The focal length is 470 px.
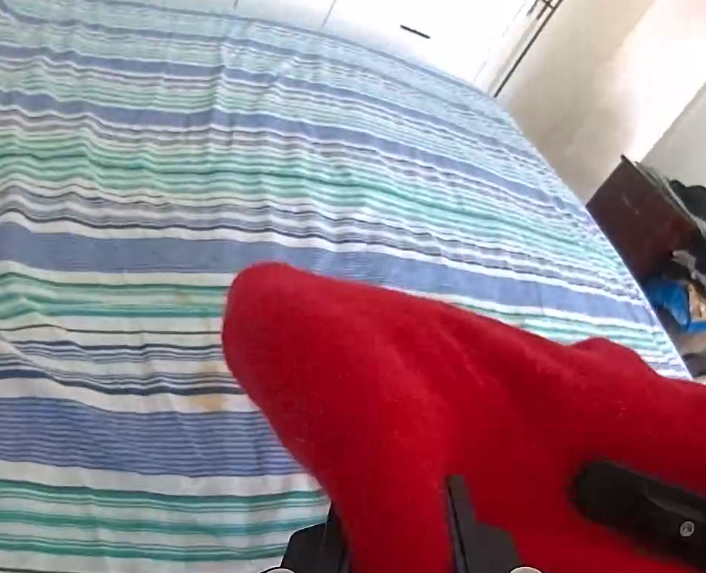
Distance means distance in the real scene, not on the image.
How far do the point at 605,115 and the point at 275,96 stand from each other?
2661 mm

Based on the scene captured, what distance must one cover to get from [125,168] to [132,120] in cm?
13.0

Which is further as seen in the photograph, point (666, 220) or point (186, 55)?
point (666, 220)

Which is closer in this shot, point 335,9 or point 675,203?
point 675,203

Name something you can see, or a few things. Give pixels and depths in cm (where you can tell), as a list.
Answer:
- red cloth (442, 414)
- striped bed (24, 247): 36.7 cm

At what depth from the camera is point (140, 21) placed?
0.867 meters

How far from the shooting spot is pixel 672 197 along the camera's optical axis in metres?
1.559

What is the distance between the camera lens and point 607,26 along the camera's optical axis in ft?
7.275

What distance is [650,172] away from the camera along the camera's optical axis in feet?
5.434

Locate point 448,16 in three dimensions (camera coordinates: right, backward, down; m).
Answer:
(0.393, -1.856, -1.254)

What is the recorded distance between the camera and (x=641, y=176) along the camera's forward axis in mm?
1612

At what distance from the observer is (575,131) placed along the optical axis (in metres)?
2.822

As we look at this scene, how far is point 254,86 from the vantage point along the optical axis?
77.3 cm

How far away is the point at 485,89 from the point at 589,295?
214.6 cm

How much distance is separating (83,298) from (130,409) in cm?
11.8

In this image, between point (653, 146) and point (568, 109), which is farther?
point (568, 109)

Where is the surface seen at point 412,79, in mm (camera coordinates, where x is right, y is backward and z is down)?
(142, -1147, -552)

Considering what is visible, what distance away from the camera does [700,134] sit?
1.736m
